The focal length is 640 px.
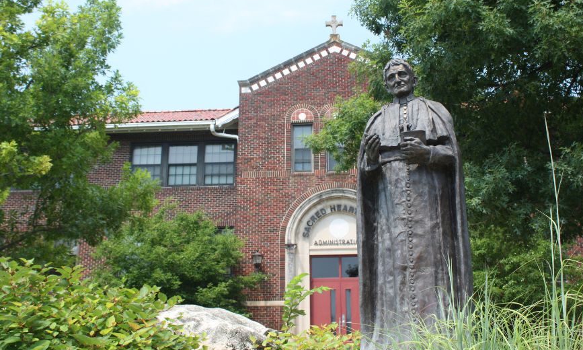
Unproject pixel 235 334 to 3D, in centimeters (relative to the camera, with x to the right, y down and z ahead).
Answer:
(-71, 200, 812)

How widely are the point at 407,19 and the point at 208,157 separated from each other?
44.1ft

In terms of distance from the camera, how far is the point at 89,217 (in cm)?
1318

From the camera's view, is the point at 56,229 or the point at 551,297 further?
the point at 56,229

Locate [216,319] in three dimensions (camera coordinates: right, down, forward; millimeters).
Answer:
(-976, 1870, 8412)

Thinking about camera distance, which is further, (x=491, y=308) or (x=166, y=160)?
(x=166, y=160)

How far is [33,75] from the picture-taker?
12.1m

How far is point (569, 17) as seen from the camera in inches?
376

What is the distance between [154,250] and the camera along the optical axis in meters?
19.6

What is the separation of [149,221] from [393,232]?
12.3 m

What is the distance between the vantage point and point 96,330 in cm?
535

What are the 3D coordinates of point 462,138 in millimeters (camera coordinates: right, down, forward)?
(3254, -685, 12211)

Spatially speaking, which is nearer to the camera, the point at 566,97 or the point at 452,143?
the point at 452,143

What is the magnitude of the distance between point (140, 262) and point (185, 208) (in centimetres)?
381

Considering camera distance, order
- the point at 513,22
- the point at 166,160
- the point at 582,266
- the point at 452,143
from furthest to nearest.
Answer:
the point at 166,160 → the point at 582,266 → the point at 513,22 → the point at 452,143

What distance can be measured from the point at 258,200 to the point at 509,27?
1349cm

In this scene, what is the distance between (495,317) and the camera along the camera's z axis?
3.68m

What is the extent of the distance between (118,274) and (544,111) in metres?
14.0

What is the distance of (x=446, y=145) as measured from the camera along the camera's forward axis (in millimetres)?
4975

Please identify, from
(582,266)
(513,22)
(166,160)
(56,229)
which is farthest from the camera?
(166,160)

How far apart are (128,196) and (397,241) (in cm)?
1004

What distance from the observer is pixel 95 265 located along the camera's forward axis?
2294 cm

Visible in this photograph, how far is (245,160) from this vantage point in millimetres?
22937
